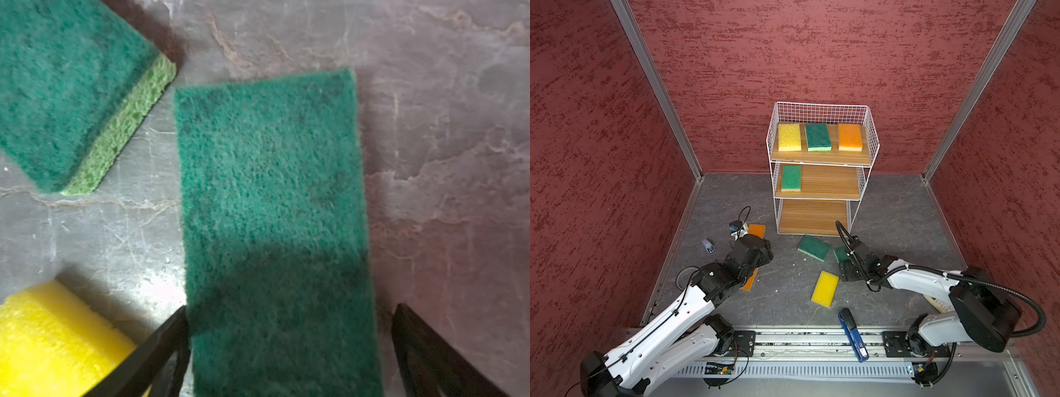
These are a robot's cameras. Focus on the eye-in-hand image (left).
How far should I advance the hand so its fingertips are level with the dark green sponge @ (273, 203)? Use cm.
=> 1.1cm
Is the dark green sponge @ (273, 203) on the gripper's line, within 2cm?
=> No
